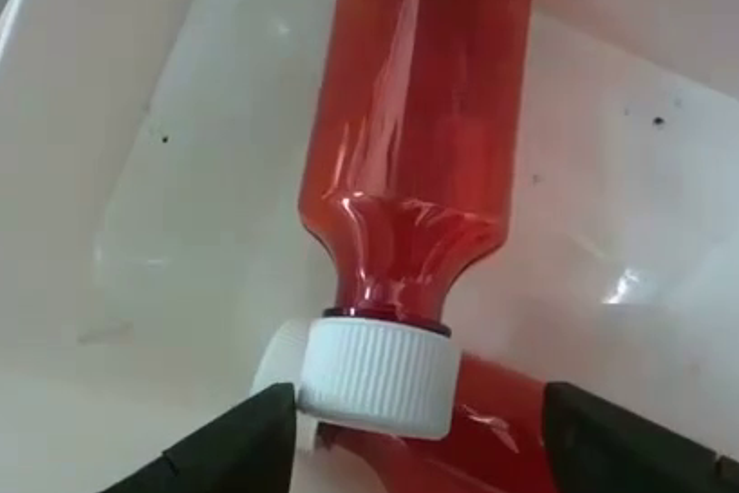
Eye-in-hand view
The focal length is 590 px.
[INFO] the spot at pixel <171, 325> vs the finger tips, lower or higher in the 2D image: higher
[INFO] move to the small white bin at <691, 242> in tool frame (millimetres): right by 69, up by 20 and forward by 43
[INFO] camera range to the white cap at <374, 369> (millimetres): 105
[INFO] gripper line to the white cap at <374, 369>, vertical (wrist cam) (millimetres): up by 8
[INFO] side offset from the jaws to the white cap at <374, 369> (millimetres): left by 9
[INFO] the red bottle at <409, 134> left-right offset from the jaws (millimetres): left by 3
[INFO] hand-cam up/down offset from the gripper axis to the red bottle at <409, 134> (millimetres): up by 47
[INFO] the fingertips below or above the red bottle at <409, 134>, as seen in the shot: below
